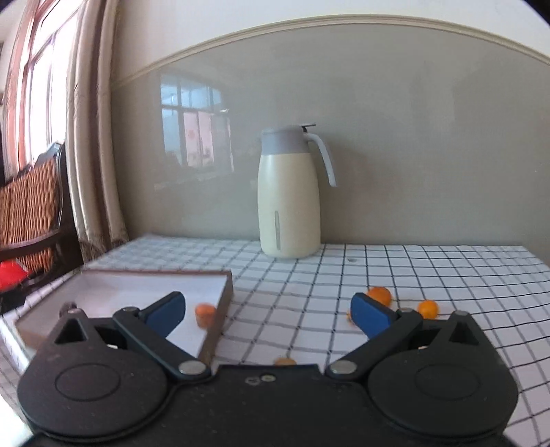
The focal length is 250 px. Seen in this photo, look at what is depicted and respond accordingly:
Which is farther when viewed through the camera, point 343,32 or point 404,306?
point 343,32

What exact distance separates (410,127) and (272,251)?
42.4cm

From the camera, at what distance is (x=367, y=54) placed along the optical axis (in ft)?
1.498

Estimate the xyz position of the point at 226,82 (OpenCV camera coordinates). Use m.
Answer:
(-0.112, -0.400, 0.584)

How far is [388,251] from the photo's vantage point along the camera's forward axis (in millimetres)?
525

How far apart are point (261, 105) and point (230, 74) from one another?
13.0 centimetres

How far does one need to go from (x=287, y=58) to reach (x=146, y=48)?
51.3 cm

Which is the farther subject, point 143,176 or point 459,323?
point 143,176

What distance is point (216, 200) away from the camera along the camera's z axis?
27.22 inches

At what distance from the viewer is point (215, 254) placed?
0.597m

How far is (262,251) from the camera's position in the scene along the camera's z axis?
594 millimetres

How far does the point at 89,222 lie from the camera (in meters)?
0.698

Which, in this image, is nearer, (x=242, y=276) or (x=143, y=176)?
(x=242, y=276)

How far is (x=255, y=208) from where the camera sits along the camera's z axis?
660mm

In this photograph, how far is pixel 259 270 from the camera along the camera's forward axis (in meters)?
0.502

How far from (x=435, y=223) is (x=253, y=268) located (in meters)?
0.441

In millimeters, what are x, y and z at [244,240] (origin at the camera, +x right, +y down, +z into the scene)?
(-62, 16, 672)

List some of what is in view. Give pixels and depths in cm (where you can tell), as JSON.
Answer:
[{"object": "checked tabletop", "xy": [430, 272], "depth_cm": 41.7}, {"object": "cream jug", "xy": [288, 207], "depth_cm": 50.3}, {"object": "orange fruit", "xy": [204, 313]}]
